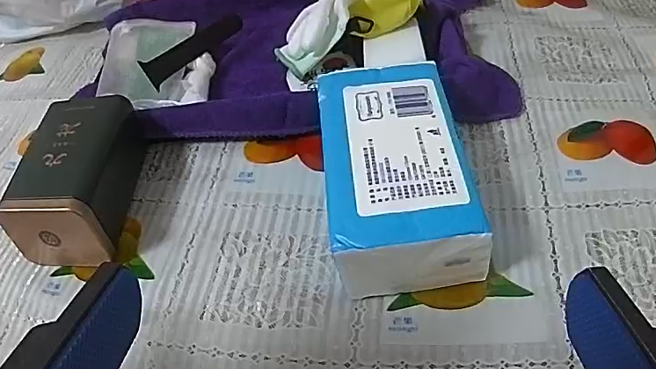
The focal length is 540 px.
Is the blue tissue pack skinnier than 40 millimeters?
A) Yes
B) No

B

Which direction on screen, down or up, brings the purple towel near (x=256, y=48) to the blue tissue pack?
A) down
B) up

A

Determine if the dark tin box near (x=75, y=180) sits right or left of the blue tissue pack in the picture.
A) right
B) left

B

